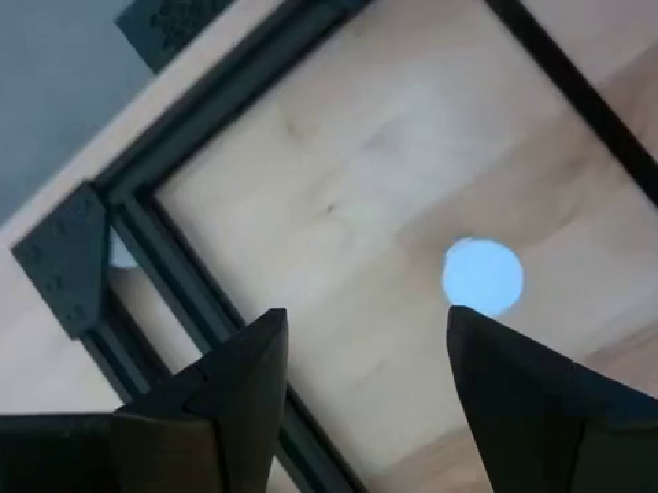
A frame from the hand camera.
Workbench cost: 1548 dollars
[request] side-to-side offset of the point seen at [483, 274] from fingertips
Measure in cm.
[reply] Roughly 4.3 cm to the right for the point seen at [483, 274].
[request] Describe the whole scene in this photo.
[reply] A camera looks down past two dark gripper fingers at a pale, wood-grained surface. Black metal bars joined by a corner plate run across the left side, and another black strip crosses the upper right. A pale, round object sits on the wood, and there is a grey area in the upper left corner.
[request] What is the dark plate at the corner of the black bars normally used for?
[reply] Joining the bars together
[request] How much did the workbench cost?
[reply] 1548 dollars
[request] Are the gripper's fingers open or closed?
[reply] Open
